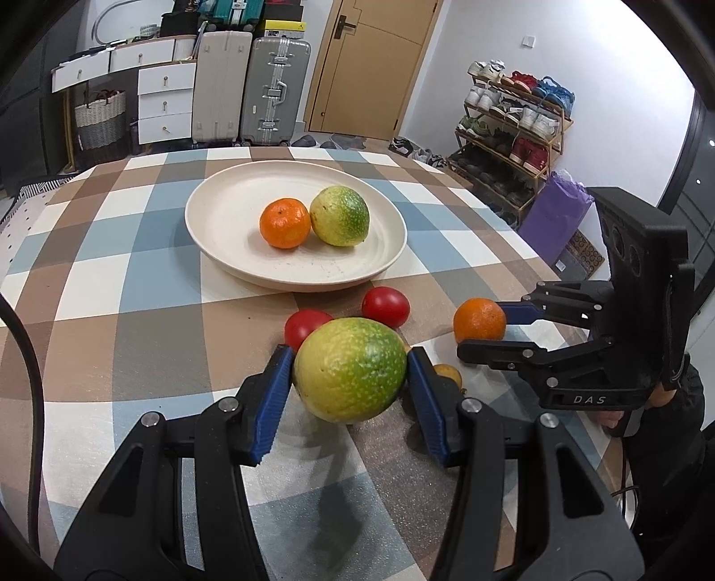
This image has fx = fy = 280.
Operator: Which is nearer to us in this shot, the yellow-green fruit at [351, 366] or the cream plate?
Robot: The yellow-green fruit
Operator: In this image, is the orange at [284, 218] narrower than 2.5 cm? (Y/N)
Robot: N
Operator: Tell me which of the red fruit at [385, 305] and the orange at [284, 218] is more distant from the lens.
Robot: The orange
